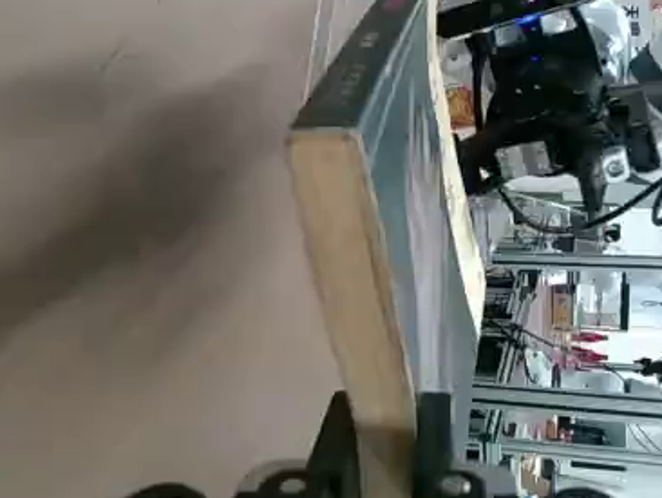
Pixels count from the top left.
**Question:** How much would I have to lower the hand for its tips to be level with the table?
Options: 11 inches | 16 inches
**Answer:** 11 inches

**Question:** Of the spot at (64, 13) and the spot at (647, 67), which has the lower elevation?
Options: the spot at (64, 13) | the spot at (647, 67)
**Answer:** the spot at (64, 13)

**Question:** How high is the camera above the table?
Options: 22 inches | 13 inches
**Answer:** 13 inches

